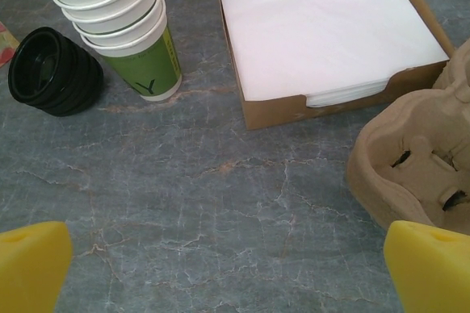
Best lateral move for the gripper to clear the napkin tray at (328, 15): left.
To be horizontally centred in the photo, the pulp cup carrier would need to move left.
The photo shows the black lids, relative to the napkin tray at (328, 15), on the left.
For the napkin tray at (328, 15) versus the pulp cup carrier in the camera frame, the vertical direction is up.
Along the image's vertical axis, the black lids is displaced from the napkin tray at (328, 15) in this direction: down.
